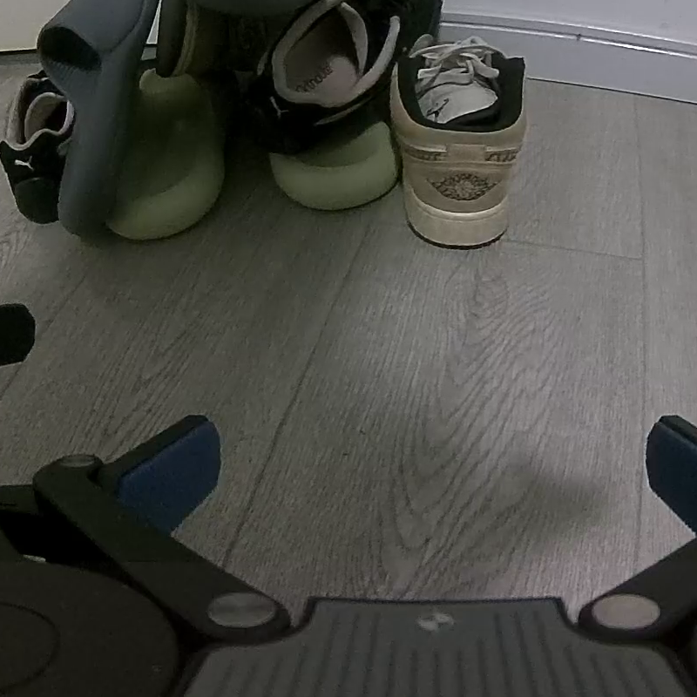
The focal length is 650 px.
If the image were rotated 180 degrees in its own plane, which side of the black sneaker at (330, 65) would the shoe at (40, 112) be on, left or right? Format: JSON

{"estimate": "right"}

If one sentence says the beige sneaker at (456, 97) is not left of centre and another says the beige sneaker at (456, 97) is not right of centre, which sentence is correct, the first or the second? Format: JSON

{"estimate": "the first"}

Pulling a string tight with the beige sneaker at (456, 97) as the anchor and the blue-grey slide at (93, 42) as the far end, which way does it stretch in the image, right or left? Format: JSON

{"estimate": "left"}

When the black sneaker at (330, 65) and the blue-grey slide at (93, 42) are slid together sideways, which edge of the blue-grey slide at (93, 42) makes contact, left or right? Format: JSON

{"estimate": "right"}

Suppose a camera move to centre the shoe at (40, 112) is too large. Which side of centre will the shoe at (40, 112) end up on, right or left? Format: JSON

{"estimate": "right"}

